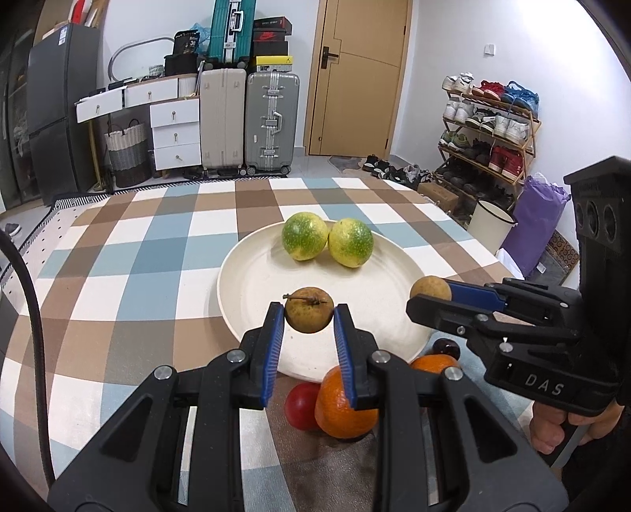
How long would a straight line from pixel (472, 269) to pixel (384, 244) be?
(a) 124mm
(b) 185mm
b
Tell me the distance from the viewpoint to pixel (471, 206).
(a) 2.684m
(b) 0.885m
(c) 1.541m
c
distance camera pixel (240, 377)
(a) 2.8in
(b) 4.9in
a
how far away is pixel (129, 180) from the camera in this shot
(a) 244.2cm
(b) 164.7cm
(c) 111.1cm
b
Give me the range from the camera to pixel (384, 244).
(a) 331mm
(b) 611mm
a
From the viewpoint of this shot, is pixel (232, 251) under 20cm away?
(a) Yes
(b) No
b
